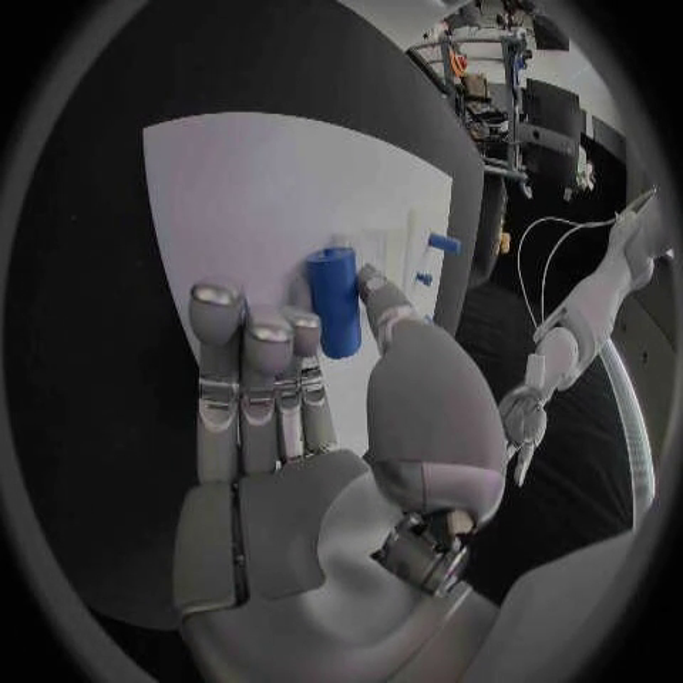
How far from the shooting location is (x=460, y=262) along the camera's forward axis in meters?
0.42

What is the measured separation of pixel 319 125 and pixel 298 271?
0.08 m

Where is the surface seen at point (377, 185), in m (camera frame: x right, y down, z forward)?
(0.037, -0.109, 0.145)

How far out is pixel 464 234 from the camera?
0.39m

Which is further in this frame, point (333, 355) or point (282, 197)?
point (333, 355)

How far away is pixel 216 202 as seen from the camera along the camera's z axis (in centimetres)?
7.7

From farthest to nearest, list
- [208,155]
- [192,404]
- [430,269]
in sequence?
[430,269]
[192,404]
[208,155]

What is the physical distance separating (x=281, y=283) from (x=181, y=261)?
62mm

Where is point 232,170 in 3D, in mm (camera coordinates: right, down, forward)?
(-54, -71, 76)

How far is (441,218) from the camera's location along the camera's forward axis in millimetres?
255

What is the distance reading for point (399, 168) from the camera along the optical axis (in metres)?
0.15

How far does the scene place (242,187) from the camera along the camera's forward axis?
83mm

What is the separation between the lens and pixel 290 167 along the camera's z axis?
0.312 feet

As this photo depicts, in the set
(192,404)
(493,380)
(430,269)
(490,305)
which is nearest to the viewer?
(192,404)

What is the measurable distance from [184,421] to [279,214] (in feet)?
0.42

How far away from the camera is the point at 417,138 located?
0.16m

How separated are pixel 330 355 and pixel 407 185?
0.17 metres

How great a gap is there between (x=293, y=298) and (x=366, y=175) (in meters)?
0.10

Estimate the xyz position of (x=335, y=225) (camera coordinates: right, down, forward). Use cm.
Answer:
(0.0, -6.8, 13.1)

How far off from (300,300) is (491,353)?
170.7cm

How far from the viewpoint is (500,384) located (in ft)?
3.34

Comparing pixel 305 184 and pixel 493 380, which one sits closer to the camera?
pixel 305 184
